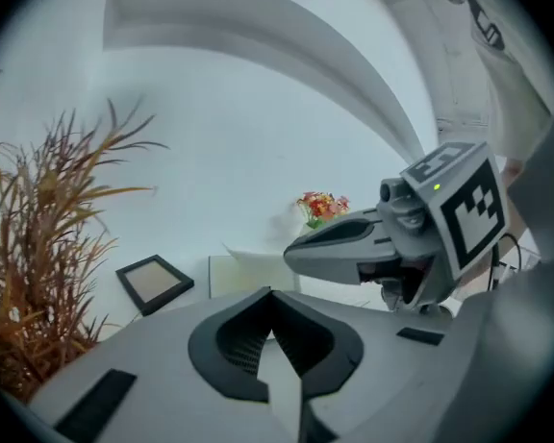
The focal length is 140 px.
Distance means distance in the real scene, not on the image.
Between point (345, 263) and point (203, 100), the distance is forty-three centimetres.
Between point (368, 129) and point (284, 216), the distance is sixty-six centimetres.
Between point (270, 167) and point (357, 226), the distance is thirty-four centimetres.
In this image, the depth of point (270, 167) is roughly forty-one centimetres.
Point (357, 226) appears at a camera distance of fourteen centimetres.
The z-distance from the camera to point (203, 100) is twenty-six centimetres.
